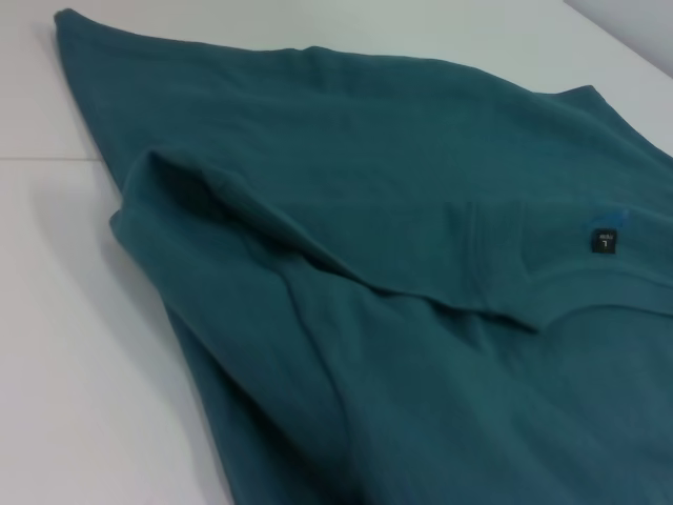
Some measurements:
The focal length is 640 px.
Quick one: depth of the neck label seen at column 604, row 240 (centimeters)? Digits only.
41.8
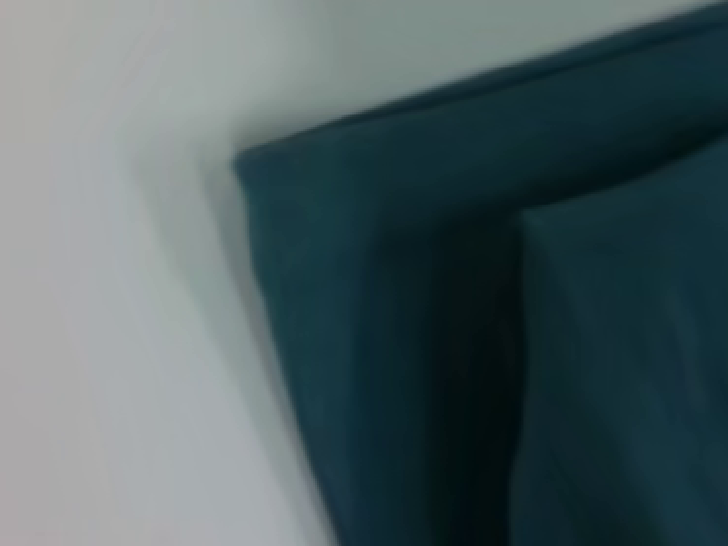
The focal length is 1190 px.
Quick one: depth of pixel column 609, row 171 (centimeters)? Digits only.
20.6
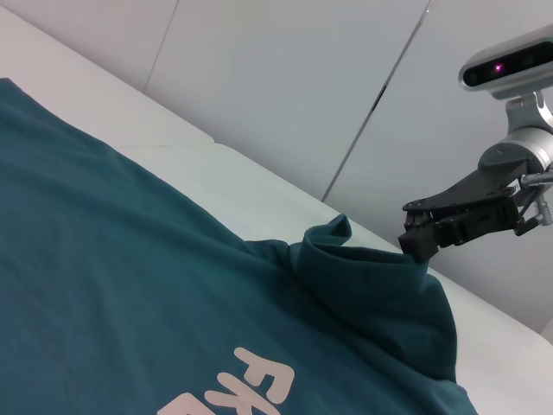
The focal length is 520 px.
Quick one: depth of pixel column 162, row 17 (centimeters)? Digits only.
93.1
